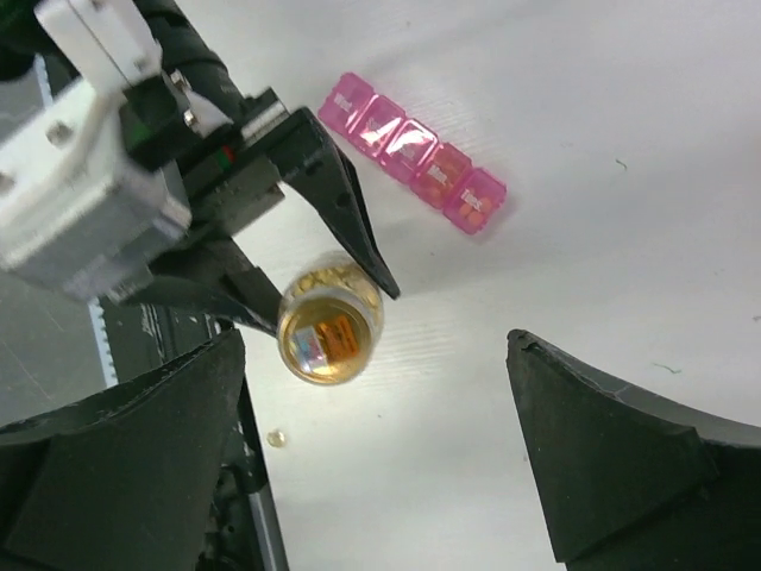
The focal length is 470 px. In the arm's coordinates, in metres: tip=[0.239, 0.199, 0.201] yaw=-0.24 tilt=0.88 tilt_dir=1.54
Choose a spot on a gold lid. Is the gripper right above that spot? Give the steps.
Gold lid: at (326, 339)
Going straight down, the gripper lands at: (441, 300)
Error right in the picture ≈ -0.028 m
Error up in the picture ≈ -0.006 m
Picture right, in the arm's axes = (cos(yaw), sin(yaw)) = (cos(-0.24), sin(-0.24)) = (0.971, -0.238)
Picture up, in the arm's axes = (-sin(yaw), cos(yaw)) = (0.238, 0.971)
Move = error right × picture right + error up × picture up = -0.028 × (0.971, -0.238) + (-0.006) × (0.238, 0.971) = (-0.029, 0.001) m
Target = tip + move = (0.239, 0.199) + (-0.029, 0.001) = (0.210, 0.200) m
Distance to move = √((-0.029)² + 0.001²) = 0.029 m
Lined up (within 0.02 m)? 0.029 ≥ 0.02, so no
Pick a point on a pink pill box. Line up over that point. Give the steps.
Pink pill box: at (436, 171)
Going straight down, the gripper lands at: (441, 300)
Error right in the picture ≈ -0.001 m
Error up in the picture ≈ 0.087 m
Picture right, in the arm's axes = (cos(yaw), sin(yaw)) = (cos(-0.24), sin(-0.24)) = (0.971, -0.238)
Picture up, in the arm's axes = (-sin(yaw), cos(yaw)) = (0.238, 0.971)
Move = error right × picture right + error up × picture up = -0.001 × (0.971, -0.238) + 0.087 × (0.238, 0.971) = (0.020, 0.085) m
Target = tip + move = (0.239, 0.199) + (0.020, 0.085) = (0.259, 0.284) m
Distance to move = √(0.020² + 0.085²) = 0.087 m
Already lined up (within 0.02 m)? 0.087 ≥ 0.02, so no
